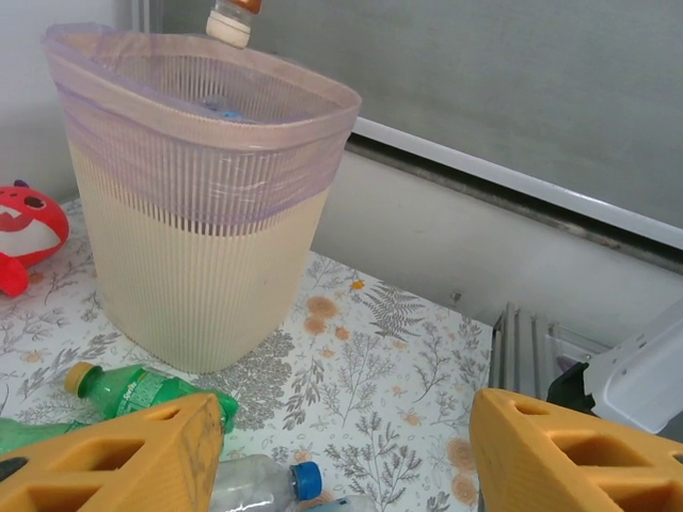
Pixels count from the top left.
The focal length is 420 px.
### Which lies at the greater depth: the point at (447, 419) or the point at (478, 318)?
The point at (478, 318) is further away.

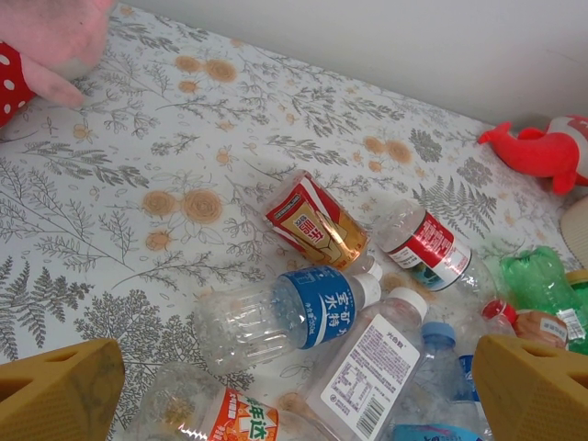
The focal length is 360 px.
### Which lies at the greater depth: the point at (445, 314) or the point at (103, 13)?
The point at (445, 314) is further away.

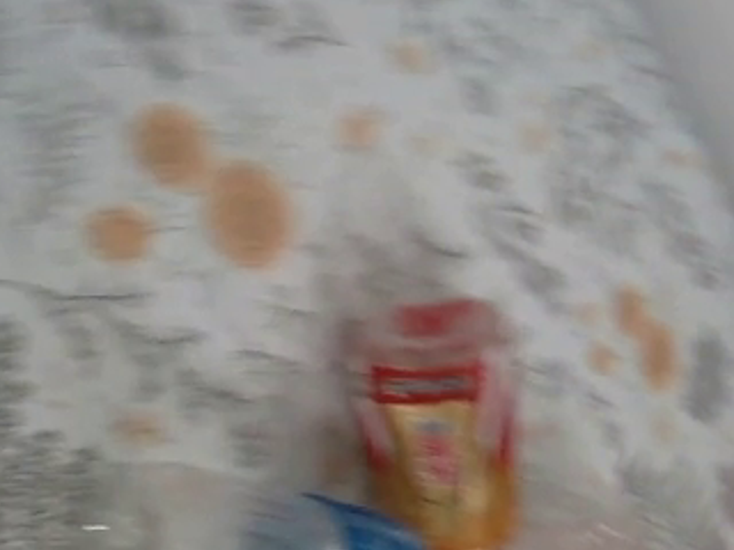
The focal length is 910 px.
### Which lies at the greater depth: the point at (528, 189) or the point at (397, 338)?
The point at (528, 189) is further away.

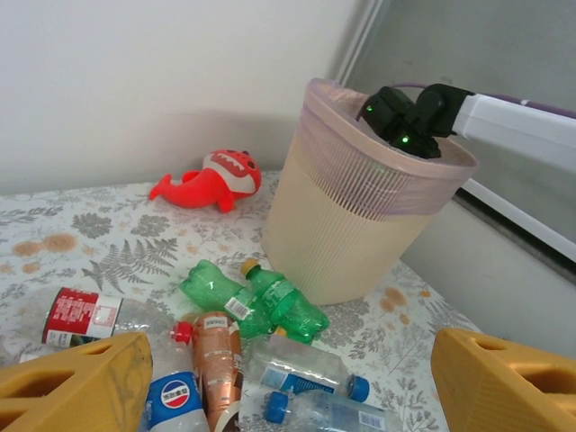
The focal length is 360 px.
### Which lies at the greater depth: the point at (103, 258) or the point at (240, 155)?
The point at (240, 155) is further away.

